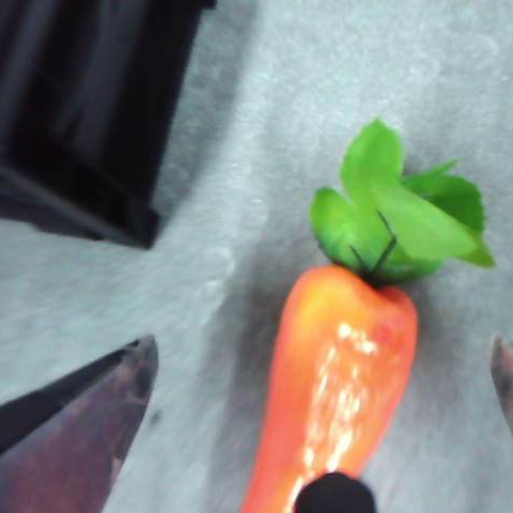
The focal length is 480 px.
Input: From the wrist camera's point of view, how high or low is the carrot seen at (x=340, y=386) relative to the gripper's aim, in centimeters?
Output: down by 0.7 centimeters
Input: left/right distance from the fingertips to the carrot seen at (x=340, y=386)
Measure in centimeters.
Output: right by 0.4 centimeters
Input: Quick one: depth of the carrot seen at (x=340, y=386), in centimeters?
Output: 12.9 centimeters
